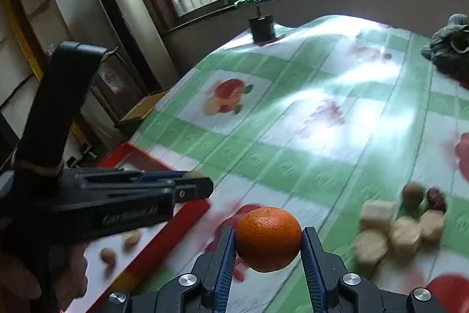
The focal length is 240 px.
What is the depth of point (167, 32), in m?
1.705
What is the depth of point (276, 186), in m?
0.264
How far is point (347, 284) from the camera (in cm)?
7.5
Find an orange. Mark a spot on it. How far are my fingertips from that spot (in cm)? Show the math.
Where the fingertips would meet: pixel (266, 240), depth ≈ 12.9 cm
Orange: pixel (269, 231), depth ≈ 10.9 cm
Ahead = object depth − fingertip depth = 10.9 − 12.9 = -2.0 cm
Right of the fingertips ≈ 0.1 cm
Down from the fingertips ≈ -1.0 cm
Straight-line distance = √(ahead² + right² + down²) = √((-2.0)² + 0.1² + (-1.0)²) = 2.2 cm
